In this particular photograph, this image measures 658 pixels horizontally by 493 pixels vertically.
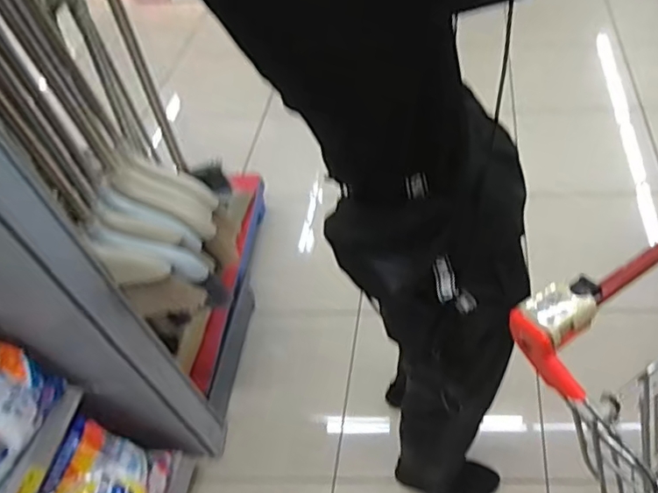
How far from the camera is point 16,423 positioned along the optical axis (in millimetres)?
1236

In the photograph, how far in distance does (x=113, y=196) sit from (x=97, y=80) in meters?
0.418

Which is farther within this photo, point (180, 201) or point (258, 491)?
point (258, 491)

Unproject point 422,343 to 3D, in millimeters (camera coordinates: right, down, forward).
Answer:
(152, 154, 853)

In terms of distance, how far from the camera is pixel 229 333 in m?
1.873

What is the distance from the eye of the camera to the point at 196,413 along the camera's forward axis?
1663mm

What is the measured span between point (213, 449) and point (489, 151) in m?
1.333

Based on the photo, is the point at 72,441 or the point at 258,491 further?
the point at 258,491

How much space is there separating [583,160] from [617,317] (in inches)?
43.17

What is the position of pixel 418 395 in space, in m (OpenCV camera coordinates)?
(0.182, 0.297, 1.067)

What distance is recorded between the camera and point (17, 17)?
1.184 m

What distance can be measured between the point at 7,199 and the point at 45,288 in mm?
235

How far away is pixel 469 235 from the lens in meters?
0.698

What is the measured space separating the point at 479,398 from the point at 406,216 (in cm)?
54.0

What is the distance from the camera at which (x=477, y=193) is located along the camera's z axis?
2.220 ft

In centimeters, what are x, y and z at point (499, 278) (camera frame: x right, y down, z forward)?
(24.4, 4.6, 75.5)

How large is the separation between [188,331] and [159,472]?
423 mm

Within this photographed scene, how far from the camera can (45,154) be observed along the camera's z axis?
1180 millimetres

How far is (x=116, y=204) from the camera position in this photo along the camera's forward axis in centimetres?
129.9

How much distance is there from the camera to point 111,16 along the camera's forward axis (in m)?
1.654
